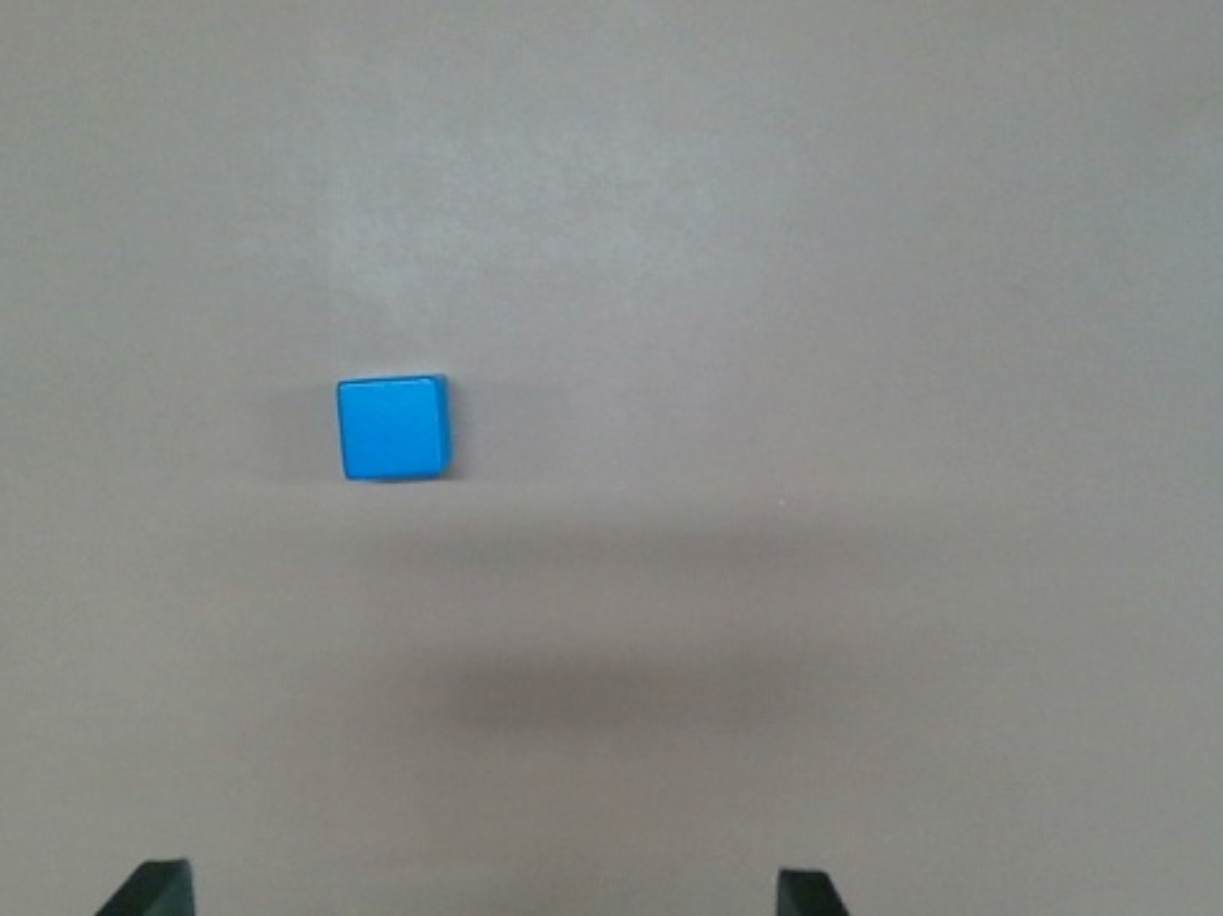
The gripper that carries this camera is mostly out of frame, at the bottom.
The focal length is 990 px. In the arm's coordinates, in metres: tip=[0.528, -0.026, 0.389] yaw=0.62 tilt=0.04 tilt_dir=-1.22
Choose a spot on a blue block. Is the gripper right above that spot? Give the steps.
Blue block: at (395, 420)
Where the gripper would land: (541, 524)
Gap right in the image ~ -0.071 m
Gap up in the image ~ 0.061 m
Image right, in the arm's axes = (cos(yaw), sin(yaw)) = (cos(0.62), sin(0.62)) = (0.814, 0.581)
Image up, in the arm's axes = (-sin(yaw), cos(yaw)) = (-0.581, 0.814)
Move = gap right * image right + gap up * image up = -0.071 * (0.814, 0.581) + 0.061 * (-0.581, 0.814) = (-0.093, 0.008) m
Target = tip + move = (0.528, -0.026) + (-0.093, 0.008) = (0.435, -0.018) m
Distance to move = sqrt((-0.093)**2 + 0.008**2) = 0.093 m
Lined up (within 0.02 m)? 0.093 >= 0.02, so no
